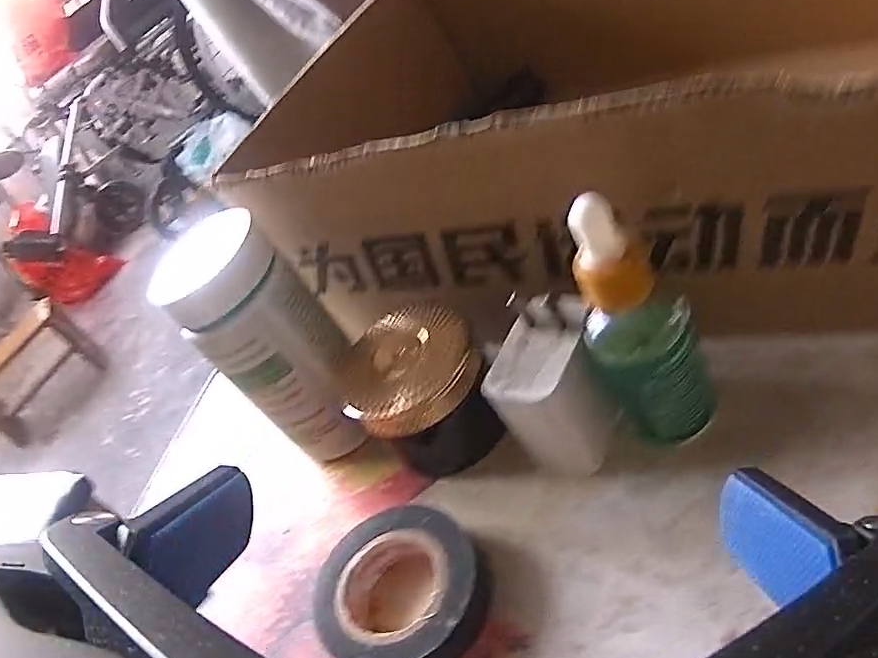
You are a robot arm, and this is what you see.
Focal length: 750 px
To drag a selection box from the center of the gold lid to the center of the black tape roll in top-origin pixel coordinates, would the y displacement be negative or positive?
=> Positive
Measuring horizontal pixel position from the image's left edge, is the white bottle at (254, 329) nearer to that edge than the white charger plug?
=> Yes
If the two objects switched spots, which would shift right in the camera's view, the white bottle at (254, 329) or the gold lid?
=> The white bottle
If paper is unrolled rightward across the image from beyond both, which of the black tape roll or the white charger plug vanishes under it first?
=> The black tape roll
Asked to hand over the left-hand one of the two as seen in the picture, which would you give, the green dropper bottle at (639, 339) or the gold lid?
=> The gold lid
